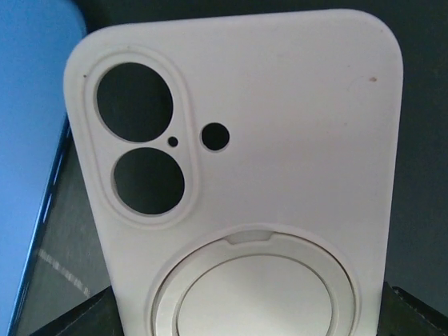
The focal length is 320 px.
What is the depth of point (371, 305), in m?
0.09
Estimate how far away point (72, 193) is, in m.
0.11
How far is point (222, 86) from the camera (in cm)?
6.8
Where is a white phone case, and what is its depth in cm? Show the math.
Position in the image: (252, 283)
Edge pixels: (89, 196), (390, 196)
Apparent span = 390 - 89 = 301 px
Physical span: about 7.3 cm
Distance = focal length * physical span / apparent span = 320 * 7.3 / 301 = 7.8 cm
